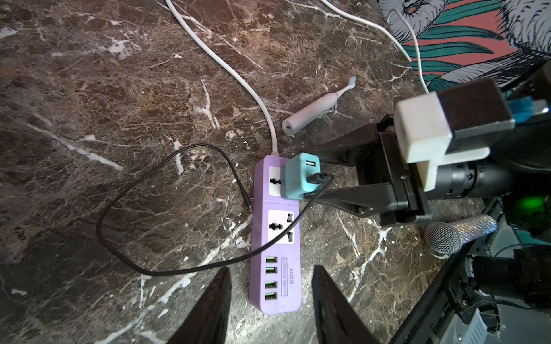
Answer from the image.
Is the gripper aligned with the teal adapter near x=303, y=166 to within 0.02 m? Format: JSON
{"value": false}
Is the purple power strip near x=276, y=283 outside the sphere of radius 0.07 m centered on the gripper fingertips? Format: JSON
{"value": true}
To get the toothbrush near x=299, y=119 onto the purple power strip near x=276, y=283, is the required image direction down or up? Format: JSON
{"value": "down"}
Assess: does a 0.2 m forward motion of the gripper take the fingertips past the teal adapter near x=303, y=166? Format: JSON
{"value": true}
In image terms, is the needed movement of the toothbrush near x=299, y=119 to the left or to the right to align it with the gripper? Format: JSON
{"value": "left"}
